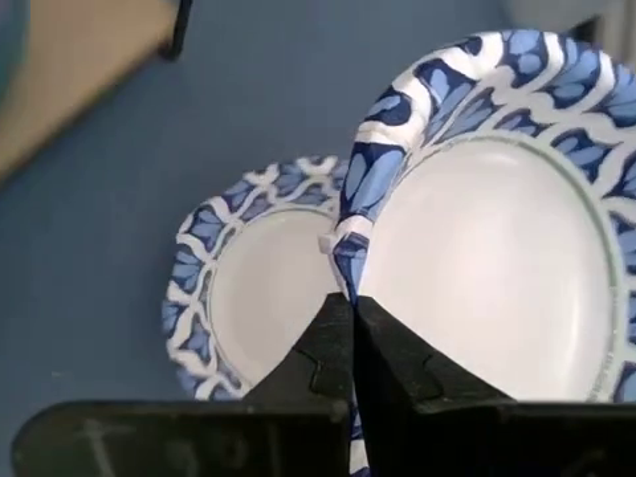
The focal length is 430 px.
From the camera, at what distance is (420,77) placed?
4.73 inches

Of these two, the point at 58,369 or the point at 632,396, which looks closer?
the point at 632,396

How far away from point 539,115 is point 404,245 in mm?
66

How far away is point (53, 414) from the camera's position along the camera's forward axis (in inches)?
1.35

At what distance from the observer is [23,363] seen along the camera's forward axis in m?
0.241

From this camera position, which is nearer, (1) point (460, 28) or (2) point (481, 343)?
(2) point (481, 343)

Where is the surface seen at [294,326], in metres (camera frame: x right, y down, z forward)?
(-0.016, 0.058, 0.281)

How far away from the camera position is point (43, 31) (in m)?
0.230

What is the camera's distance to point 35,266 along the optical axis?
0.250 metres

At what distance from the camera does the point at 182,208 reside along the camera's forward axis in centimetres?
29.2

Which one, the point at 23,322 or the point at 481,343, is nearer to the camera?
the point at 481,343

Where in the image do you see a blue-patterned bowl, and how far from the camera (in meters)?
(520,225), 0.165 meters

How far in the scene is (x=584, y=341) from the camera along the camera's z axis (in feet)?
0.559

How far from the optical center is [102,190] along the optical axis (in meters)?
0.272

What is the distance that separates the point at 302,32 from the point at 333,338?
33.4 centimetres

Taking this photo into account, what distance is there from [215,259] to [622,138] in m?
0.202

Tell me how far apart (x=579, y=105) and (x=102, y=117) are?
0.880 ft

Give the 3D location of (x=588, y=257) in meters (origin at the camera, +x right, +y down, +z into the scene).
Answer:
(0.107, 0.008, 0.171)
